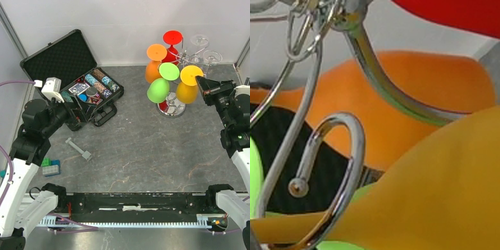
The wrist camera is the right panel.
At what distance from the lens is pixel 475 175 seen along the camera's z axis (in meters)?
0.181

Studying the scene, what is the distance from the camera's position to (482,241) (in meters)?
0.177

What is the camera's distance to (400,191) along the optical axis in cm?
18.3

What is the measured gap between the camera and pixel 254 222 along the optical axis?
16.5 centimetres

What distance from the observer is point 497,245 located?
17.7 centimetres

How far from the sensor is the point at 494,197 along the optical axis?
0.584ft

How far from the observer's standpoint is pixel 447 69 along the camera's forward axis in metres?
0.382

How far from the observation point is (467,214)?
0.177 meters

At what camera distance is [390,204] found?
0.597 ft
